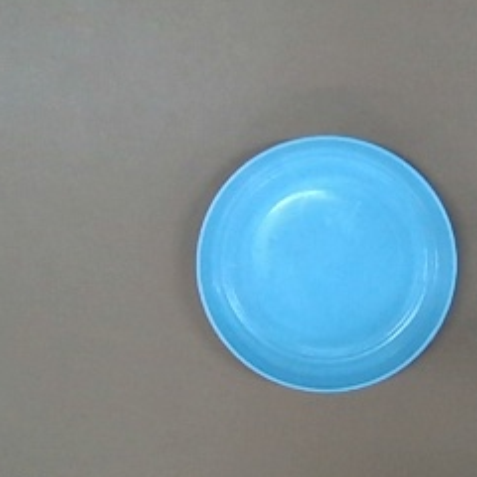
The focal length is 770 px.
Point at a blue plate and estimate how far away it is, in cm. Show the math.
Location: (326, 249)
Edges: (236, 355), (417, 173)
Size in the image = sqrt((417 - 236)**2 + (355 - 173)**2) = 257 px
Actual size ~ 20.0 cm
Depth = focal length * actual size / size in the image = 770 * 20.0 / 257 = 59.9 cm
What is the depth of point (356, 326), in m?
0.62
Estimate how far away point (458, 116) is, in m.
0.60
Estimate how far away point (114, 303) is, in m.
0.62
